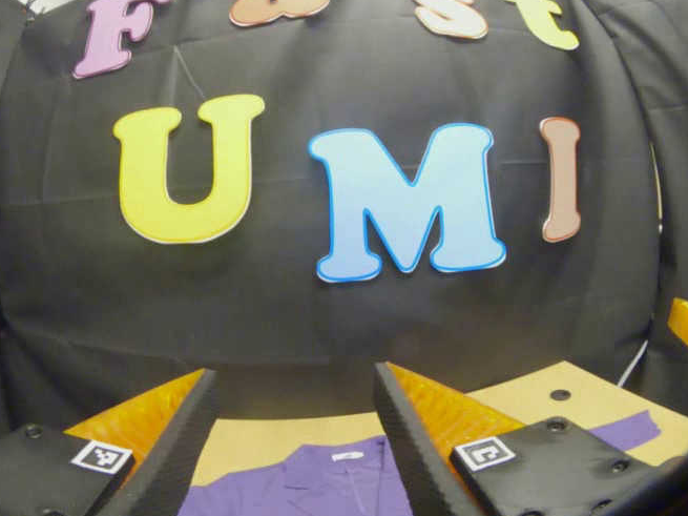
Estimate the distance from the camera to the spot at 338,129.
A) 32.9 cm
B) 64.7 cm
C) 16.7 cm
B
Using depth, how far is the spot at 243,160 from the spot at 87,357?
A) 47.3 cm
B) 31.5 cm
C) 71.1 cm
C
Quick one: depth of the spot at 243,160?
A) 123.3 cm
B) 233.8 cm
C) 443.4 cm
D) 65.0 cm
D
Depth estimate for the spot at 347,261, please.
A) 66.5 cm
B) 43.6 cm
C) 28.5 cm
A
Compute the depth of the spot at 225,431 in camera coordinates.
A) 62.7 cm
B) 36.4 cm
A
Could you estimate how far the spot at 257,463 is from the camera?
A) 52.8 cm
B) 77.4 cm
A
Let me know the depth of the spot at 87,357.
A) 130.3 cm
B) 65.8 cm
B
